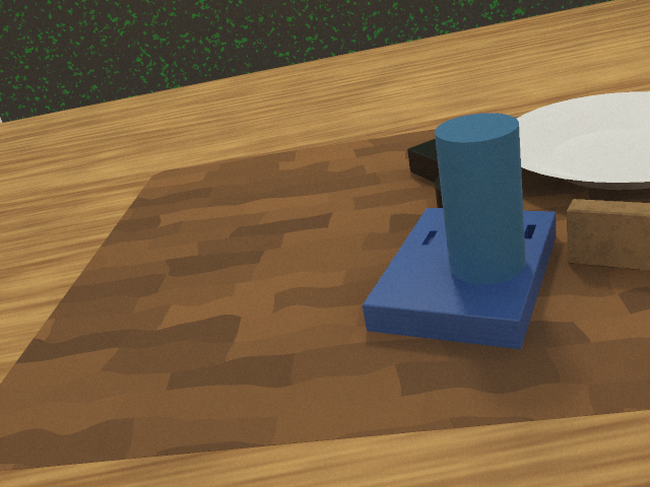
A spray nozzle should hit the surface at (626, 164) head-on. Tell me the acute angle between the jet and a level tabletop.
90°
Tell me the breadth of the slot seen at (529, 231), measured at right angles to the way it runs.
4 mm
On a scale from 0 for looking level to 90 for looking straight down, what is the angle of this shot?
27°
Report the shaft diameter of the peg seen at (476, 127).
35 mm
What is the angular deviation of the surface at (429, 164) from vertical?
0°
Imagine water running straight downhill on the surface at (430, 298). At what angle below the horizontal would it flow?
0°
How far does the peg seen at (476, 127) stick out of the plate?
67 mm
